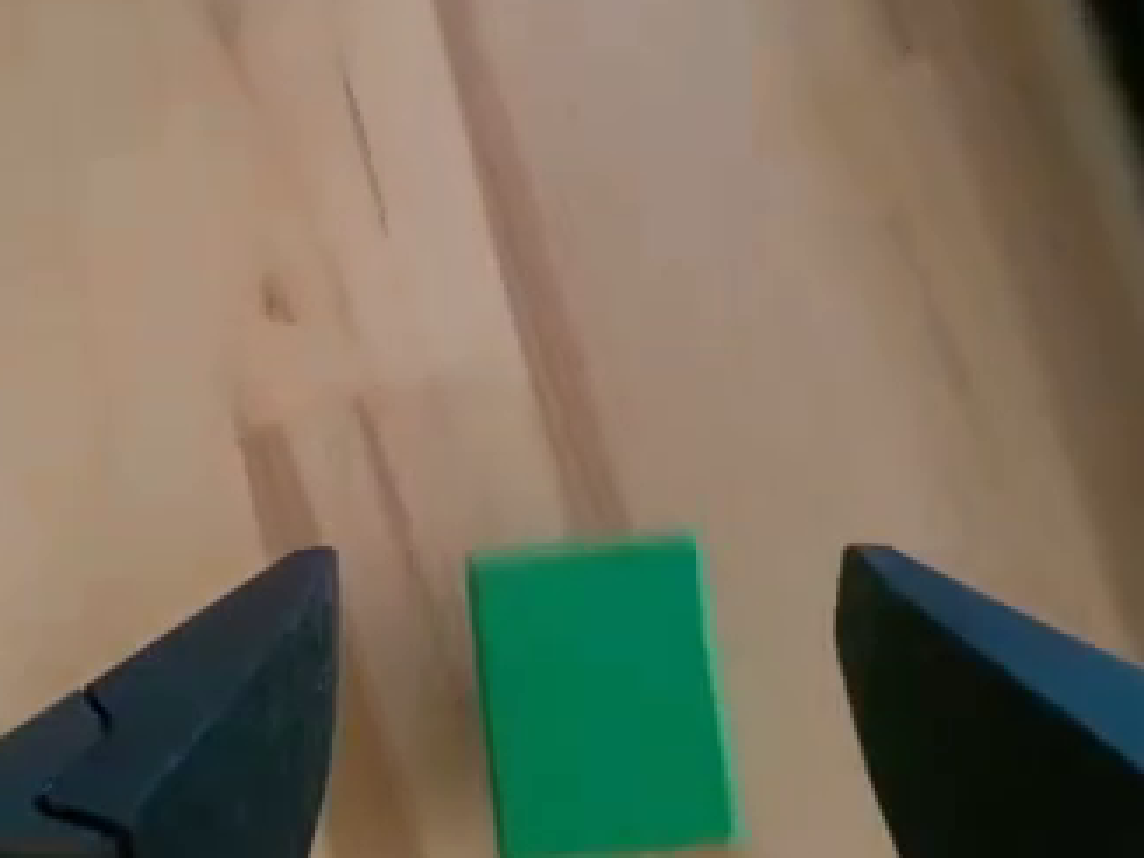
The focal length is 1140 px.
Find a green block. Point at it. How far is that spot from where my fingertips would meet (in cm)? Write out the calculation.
Where the fingertips would meet: pixel (602, 592), depth ≈ 10.9 cm
Green block: pixel (592, 635), depth ≈ 14.3 cm
Forward = object depth − fingertip depth = 14.3 − 10.9 = 3.4 cm
Right of the fingertips ≈ 0.2 cm
Down from the fingertips ≈ 1.1 cm
Straight-line distance = √(forward² + right² + down²) = √(3.4² + 0.2² + 1.1²) = 3.6 cm
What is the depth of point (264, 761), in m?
0.081
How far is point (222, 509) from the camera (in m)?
0.169
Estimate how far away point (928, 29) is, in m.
0.179
